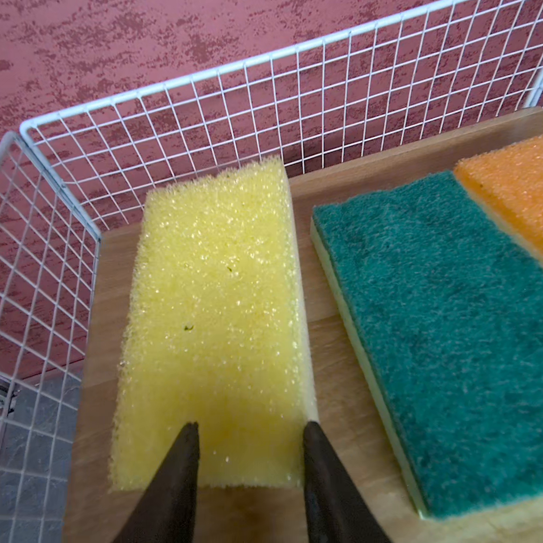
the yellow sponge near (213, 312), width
The physical width of the yellow sponge near (213, 312) comes out to 6.7 centimetres.

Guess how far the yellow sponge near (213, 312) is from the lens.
Measured from the camera, the yellow sponge near (213, 312) is 11.3 centimetres away.

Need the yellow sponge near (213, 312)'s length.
The object referred to as the yellow sponge near (213, 312) is roughly 11.2 centimetres long.

